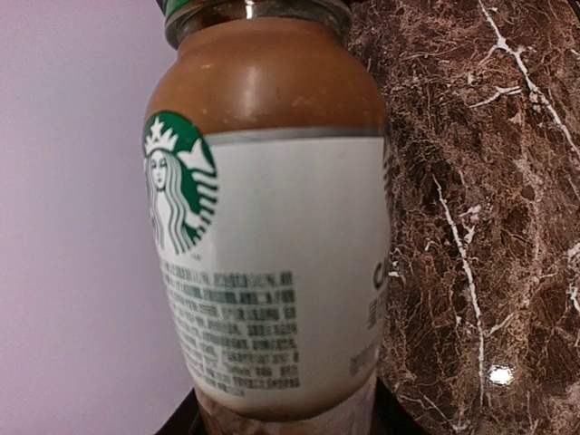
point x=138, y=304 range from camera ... 56 cm.
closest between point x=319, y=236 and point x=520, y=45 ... Point x=319, y=236.
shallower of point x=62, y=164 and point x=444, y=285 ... Point x=444, y=285.
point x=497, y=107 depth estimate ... 28 cm.
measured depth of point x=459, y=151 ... 32 cm.
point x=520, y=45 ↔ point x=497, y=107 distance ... 9 cm.
